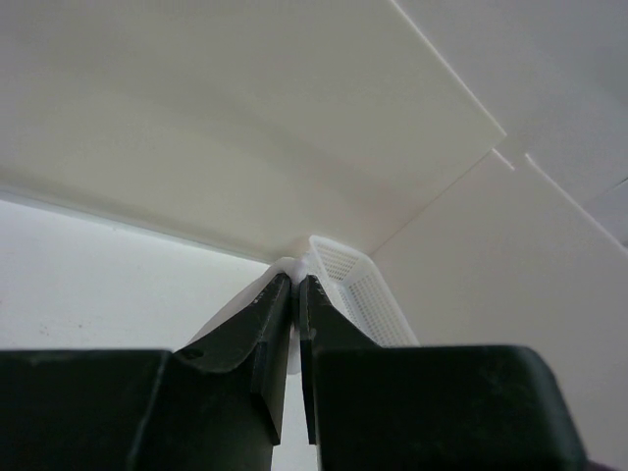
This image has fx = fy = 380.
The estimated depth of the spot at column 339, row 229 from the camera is 36.2 inches.
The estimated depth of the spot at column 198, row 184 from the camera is 26.8 inches.
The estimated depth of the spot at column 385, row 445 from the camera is 1.1 inches.
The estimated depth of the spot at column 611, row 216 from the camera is 55.2 inches.
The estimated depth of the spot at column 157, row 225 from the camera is 28.0 inches.
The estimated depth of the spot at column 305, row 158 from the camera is 28.2 inches.
